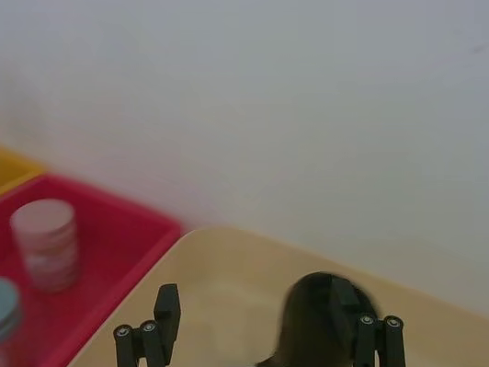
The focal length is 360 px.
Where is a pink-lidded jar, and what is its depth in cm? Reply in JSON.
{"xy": [43, 224], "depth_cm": 30.3}
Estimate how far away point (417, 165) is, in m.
0.28
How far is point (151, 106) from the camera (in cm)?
34.3
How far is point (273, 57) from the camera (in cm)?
27.6
